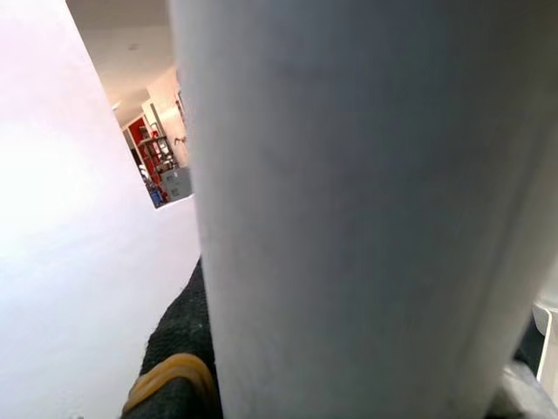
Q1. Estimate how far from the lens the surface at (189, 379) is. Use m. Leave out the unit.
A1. 0.058

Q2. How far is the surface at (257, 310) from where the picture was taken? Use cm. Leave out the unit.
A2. 6.0

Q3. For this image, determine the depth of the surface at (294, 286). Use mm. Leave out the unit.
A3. 57

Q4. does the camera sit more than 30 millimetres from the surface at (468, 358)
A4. Yes

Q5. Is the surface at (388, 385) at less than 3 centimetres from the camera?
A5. No

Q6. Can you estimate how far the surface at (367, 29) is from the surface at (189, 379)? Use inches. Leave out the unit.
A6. 2.3

